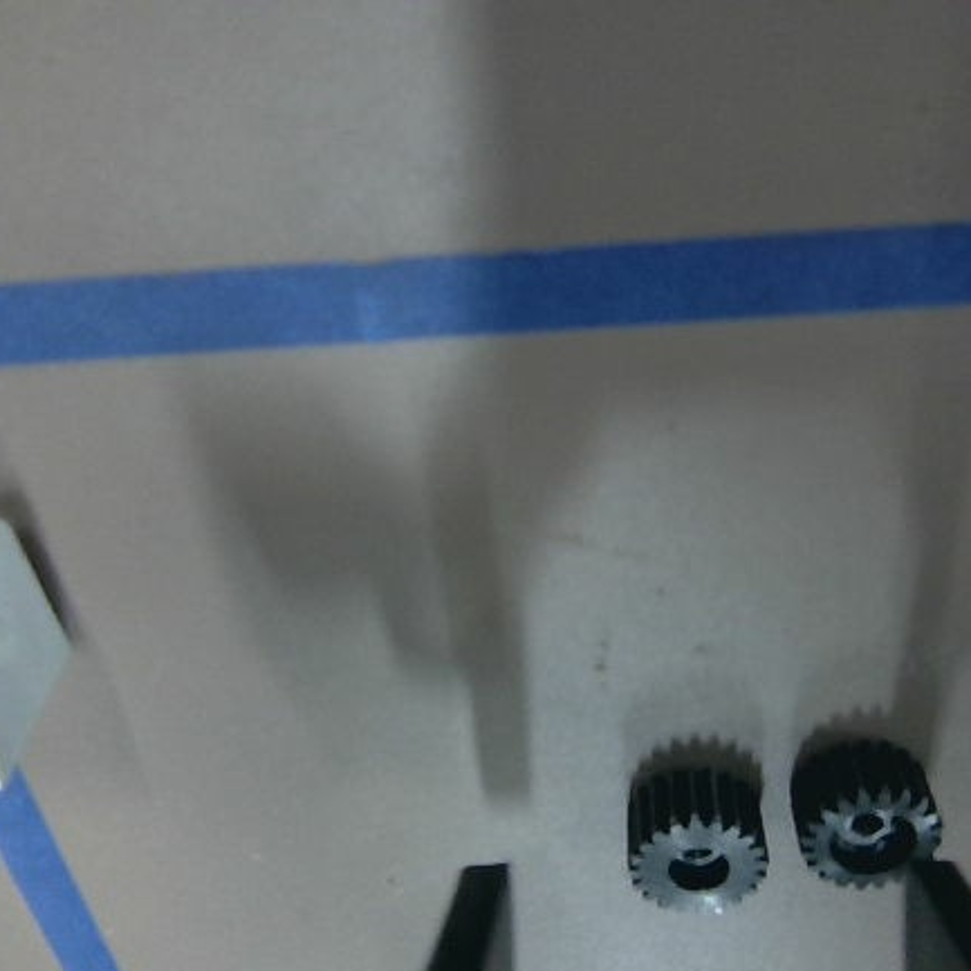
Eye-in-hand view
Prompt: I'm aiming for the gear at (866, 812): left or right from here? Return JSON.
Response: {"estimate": "right"}

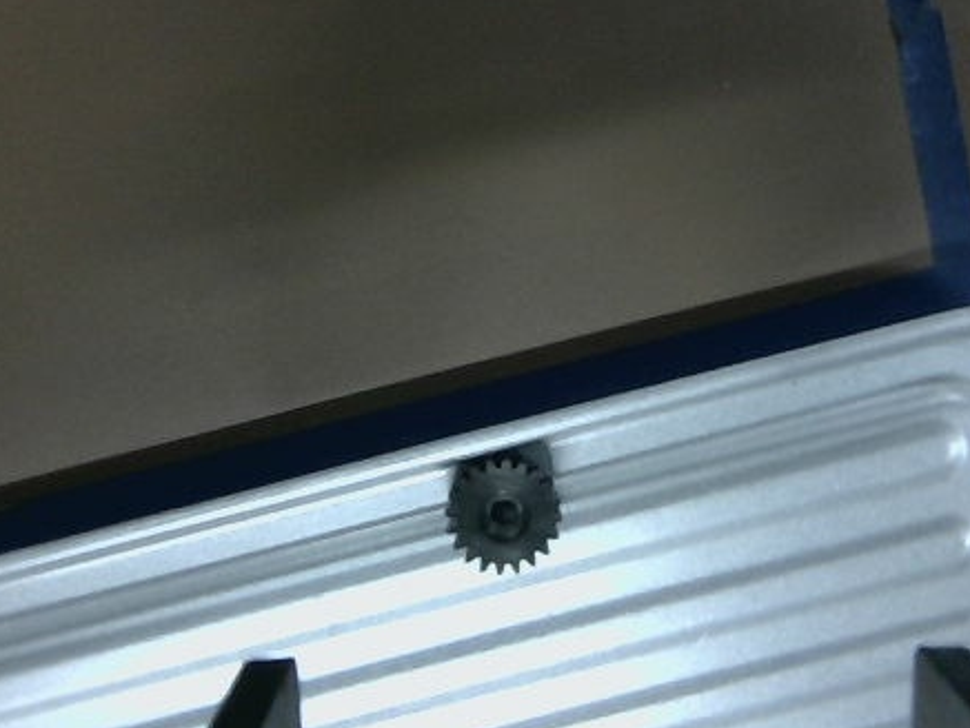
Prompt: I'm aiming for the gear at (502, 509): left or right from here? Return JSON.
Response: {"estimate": "left"}

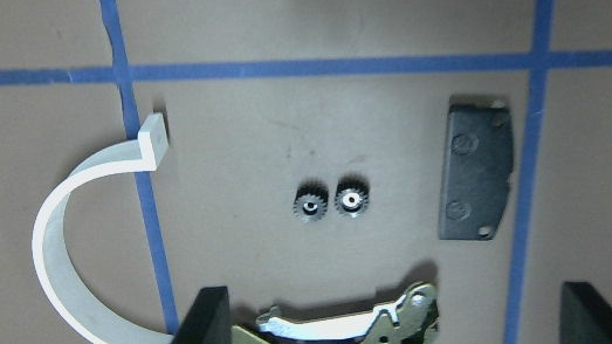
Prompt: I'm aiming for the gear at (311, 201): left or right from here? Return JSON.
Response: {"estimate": "left"}

